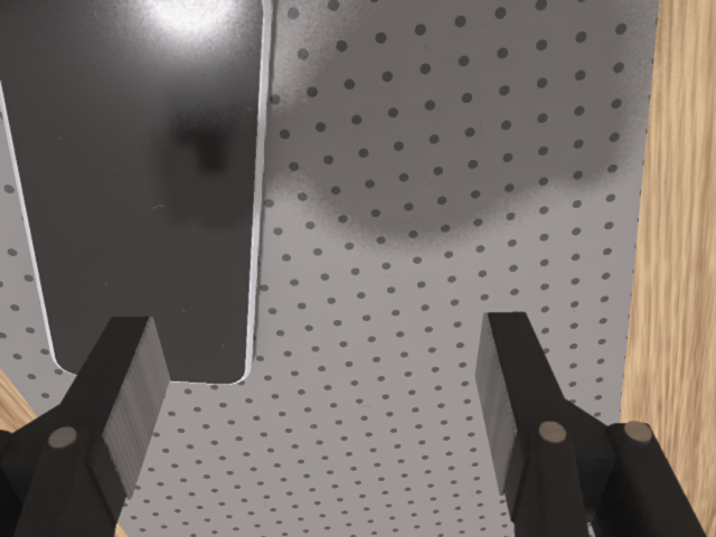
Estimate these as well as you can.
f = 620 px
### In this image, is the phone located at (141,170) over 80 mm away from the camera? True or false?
True

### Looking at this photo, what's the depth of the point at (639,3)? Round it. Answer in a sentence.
Looking through the camera, the point at (639,3) is about 17 cm away.

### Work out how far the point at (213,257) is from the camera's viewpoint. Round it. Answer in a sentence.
The point at (213,257) appears at a camera distance of 20 cm.

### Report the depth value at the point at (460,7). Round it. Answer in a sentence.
The point at (460,7) is at a depth of 16 cm.

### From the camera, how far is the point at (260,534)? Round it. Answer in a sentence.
From where the picture was taken, the point at (260,534) is about 31 cm away.

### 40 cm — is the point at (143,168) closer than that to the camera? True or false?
True

